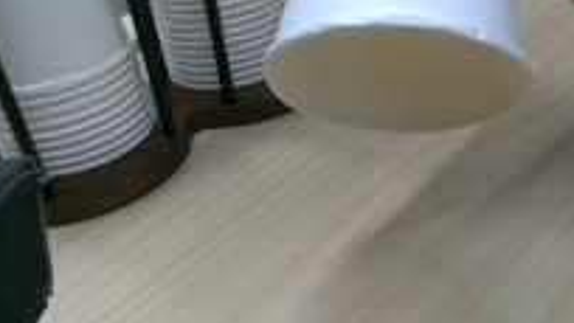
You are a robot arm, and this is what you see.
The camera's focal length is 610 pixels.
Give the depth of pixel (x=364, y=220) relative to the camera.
24.1 cm.
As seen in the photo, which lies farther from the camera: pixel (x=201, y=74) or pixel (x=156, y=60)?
Pixel (x=201, y=74).
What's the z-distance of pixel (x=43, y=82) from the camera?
25.3 cm.
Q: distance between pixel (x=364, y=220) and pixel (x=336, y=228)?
1.2 cm.
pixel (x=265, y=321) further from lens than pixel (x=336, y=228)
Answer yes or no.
No.
